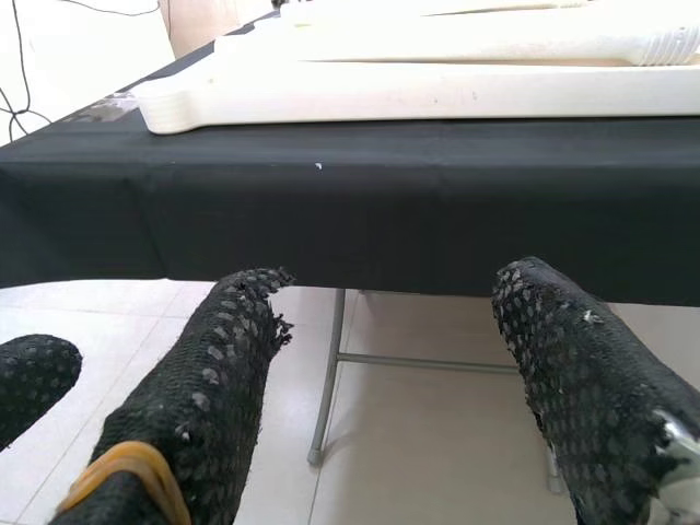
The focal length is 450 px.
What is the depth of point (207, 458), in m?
0.060
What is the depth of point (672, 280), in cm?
30.5
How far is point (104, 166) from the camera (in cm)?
34.5
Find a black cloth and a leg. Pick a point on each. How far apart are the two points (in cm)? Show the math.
Black cloth: pixel (397, 207), depth ≈ 31.1 cm
Leg: pixel (314, 456), depth ≈ 81.7 cm
Difference across the image ≈ 41.8 cm
Depth difference = 81.7 - 31.1 = 50.6 cm
Distance = sqrt(difference across the image^2 + depth difference^2) = sqrt(41.8^2 + 50.6^2) = 65.6 cm
